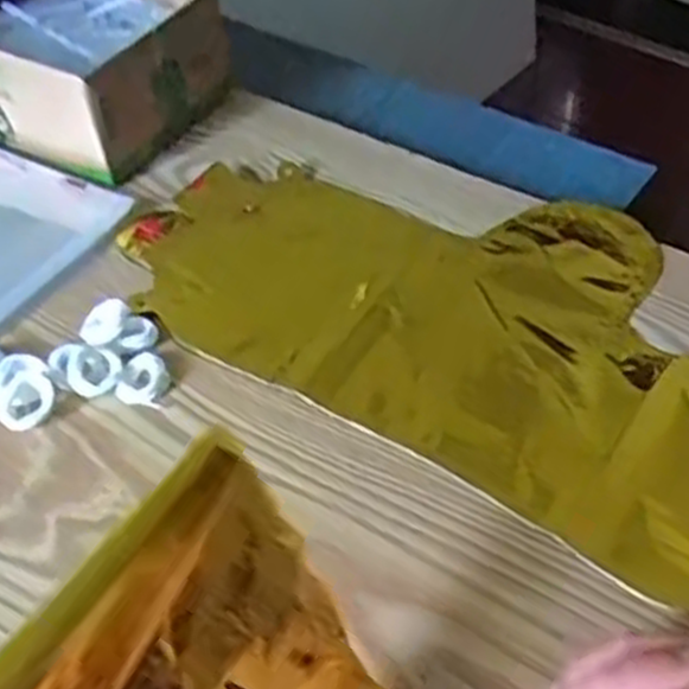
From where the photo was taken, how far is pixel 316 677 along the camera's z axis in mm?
305

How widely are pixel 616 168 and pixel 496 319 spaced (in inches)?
7.26

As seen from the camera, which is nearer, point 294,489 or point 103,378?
point 294,489

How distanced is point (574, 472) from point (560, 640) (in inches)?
3.28

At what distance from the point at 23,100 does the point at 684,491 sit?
438 mm

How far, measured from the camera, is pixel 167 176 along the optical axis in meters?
0.612

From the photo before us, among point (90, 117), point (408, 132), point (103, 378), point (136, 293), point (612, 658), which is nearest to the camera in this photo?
point (612, 658)

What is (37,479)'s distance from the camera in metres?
0.440

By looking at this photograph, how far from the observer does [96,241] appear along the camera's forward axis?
0.569 meters

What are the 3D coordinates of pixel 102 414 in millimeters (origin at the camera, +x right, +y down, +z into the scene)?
(-115, 34, 465)

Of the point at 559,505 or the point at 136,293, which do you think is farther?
the point at 136,293

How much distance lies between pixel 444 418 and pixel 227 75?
320 mm

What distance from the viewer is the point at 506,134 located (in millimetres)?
640

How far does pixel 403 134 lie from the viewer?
0.637 metres

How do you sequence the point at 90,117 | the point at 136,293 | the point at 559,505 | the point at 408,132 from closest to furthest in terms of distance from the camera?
the point at 559,505
the point at 136,293
the point at 90,117
the point at 408,132

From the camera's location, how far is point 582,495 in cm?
40.7

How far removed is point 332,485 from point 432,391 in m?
0.070

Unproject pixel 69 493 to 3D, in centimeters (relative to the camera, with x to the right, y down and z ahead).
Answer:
(-12.3, 6.8, 43.3)

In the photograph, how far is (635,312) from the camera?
1.620ft

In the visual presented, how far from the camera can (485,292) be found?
50.6 centimetres

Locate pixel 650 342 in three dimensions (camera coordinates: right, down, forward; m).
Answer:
(0.157, -0.001, 0.481)

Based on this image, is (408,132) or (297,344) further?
(408,132)

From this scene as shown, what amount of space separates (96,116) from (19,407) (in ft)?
0.626
